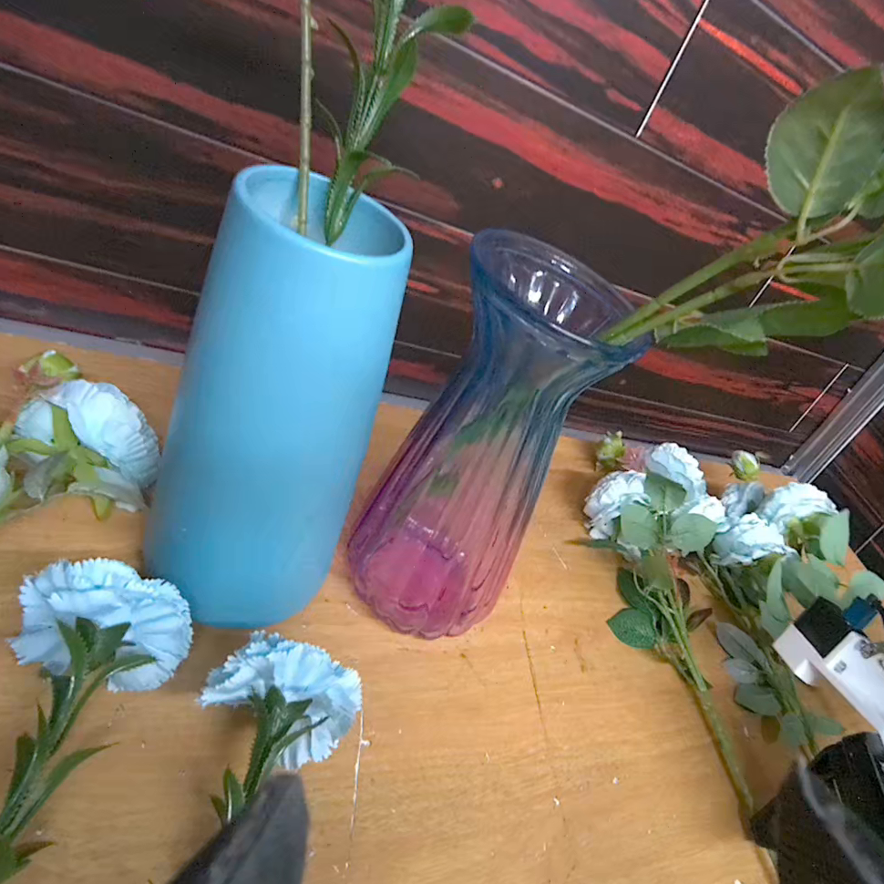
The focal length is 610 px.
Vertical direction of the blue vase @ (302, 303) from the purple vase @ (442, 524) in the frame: up
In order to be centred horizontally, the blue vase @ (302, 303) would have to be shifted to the right.
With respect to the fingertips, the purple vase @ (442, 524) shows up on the left side of the frame.
